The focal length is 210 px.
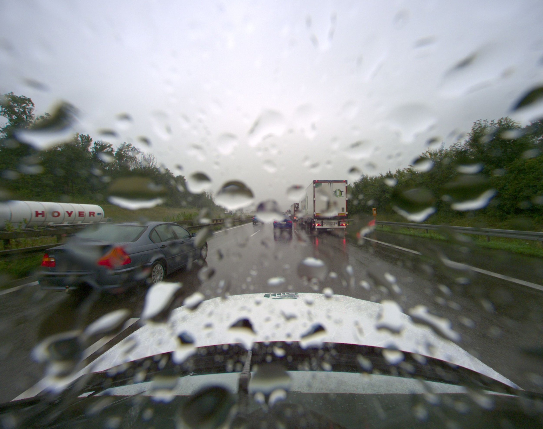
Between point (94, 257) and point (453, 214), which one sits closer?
point (94, 257)

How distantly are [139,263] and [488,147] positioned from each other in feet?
62.0

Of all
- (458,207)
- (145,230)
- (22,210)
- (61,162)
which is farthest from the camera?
(61,162)

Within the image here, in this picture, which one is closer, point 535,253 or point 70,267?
point 70,267

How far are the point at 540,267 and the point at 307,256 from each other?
1116 centimetres

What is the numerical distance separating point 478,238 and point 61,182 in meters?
84.6

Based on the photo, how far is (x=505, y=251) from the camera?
7.90 m

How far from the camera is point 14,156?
43.1m

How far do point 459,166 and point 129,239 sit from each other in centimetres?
2073

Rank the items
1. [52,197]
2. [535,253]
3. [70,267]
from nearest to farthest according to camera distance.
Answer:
[70,267] → [535,253] → [52,197]

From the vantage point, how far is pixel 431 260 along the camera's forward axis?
641 cm

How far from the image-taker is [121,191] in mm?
68244

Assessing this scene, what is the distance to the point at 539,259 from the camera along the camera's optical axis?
6814mm

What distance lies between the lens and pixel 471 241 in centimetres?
969

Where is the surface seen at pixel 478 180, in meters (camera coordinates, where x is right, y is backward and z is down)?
(13.51, -13.27, -2.21)

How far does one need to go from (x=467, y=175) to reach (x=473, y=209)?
2355 mm

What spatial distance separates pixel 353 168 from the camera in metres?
15.4

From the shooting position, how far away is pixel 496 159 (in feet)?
41.5

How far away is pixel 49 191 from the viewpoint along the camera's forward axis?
55.5 meters

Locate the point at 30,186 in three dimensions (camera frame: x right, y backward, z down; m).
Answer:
(-46.12, -42.04, -5.34)

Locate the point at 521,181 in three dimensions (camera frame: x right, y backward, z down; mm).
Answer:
(12888, -10420, -1663)

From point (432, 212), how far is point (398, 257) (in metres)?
15.3

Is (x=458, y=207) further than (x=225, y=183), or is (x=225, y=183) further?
(x=225, y=183)
